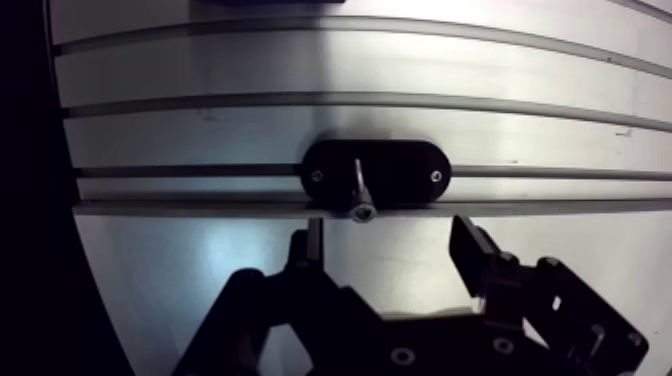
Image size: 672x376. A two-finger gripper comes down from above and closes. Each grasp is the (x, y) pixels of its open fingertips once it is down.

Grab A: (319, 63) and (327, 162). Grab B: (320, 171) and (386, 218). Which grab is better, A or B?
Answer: B

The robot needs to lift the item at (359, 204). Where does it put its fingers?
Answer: [[329, 191], [385, 193]]

